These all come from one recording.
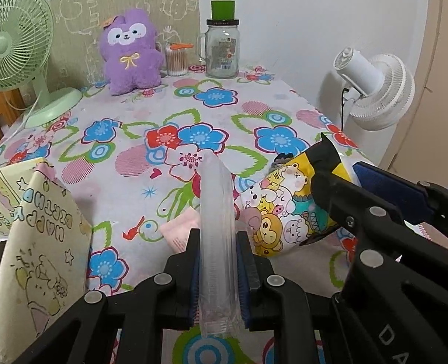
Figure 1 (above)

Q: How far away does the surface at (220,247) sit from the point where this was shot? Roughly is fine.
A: 103 millimeters
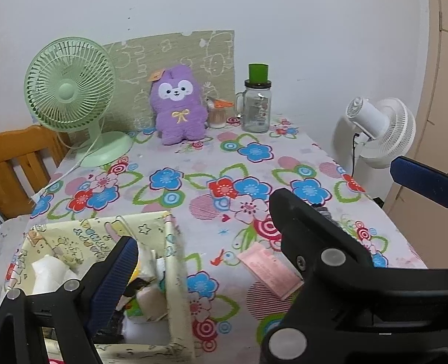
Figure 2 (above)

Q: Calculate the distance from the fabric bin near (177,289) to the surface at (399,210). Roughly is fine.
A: 1497 millimeters
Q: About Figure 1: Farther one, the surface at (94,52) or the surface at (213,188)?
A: The surface at (94,52)
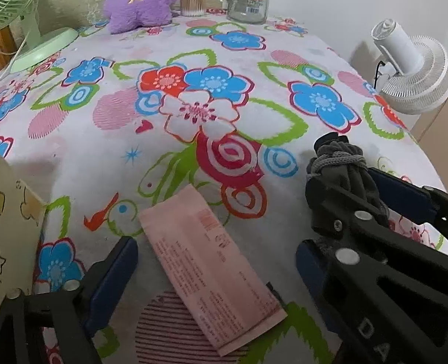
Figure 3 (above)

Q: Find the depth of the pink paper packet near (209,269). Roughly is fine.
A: 107 millimeters
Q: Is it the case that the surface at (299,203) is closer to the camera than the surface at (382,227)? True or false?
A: False
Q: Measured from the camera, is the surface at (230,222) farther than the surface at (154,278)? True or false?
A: True
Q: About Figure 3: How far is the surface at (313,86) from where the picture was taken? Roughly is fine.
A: 229 millimeters
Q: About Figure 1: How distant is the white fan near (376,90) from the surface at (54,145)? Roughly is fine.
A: 842 millimeters
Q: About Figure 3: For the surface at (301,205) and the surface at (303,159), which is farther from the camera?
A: The surface at (303,159)
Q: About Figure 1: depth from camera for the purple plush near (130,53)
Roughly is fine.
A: 399 millimeters
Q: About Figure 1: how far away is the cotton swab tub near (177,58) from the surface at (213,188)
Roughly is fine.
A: 471 millimeters
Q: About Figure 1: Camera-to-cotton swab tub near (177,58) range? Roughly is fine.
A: 477 millimeters
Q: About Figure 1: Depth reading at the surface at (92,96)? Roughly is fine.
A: 450 millimeters
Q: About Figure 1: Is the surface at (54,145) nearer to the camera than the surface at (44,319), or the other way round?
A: The surface at (44,319)
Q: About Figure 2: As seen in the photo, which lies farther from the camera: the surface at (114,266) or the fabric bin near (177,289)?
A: The fabric bin near (177,289)
